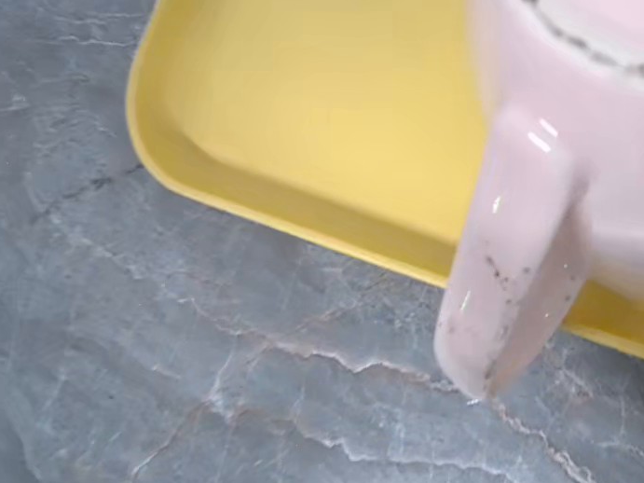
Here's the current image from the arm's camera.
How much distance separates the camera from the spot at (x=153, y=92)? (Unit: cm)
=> 22.3 cm
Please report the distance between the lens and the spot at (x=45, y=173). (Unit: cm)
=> 25.2 cm
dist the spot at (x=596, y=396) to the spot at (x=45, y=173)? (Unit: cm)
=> 19.4 cm
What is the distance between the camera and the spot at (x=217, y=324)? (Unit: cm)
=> 21.2 cm
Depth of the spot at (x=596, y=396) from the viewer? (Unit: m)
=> 0.154 m
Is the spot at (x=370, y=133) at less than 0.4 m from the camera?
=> yes
